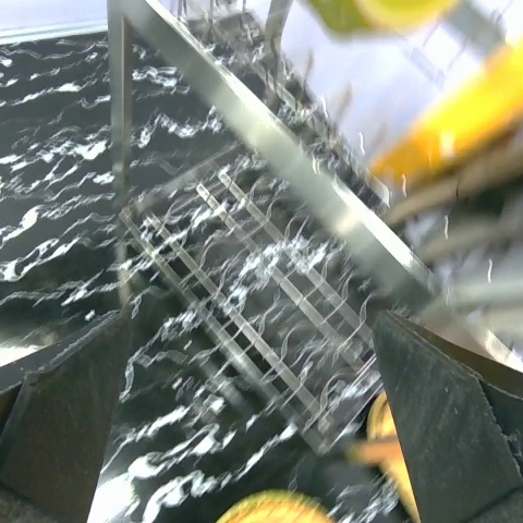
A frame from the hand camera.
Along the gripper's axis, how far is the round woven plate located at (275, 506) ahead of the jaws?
Measured along the approach axis, the fingertips are short of the round woven plate located at (275, 506) by 1.9 cm.
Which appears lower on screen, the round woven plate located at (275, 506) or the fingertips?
The round woven plate located at (275, 506) is lower in the picture.
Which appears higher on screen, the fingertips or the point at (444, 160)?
The point at (444, 160) is higher in the photo.
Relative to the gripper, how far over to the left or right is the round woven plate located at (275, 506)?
The side offset from the fingertips to the round woven plate located at (275, 506) works out to 2.3 cm to the right.
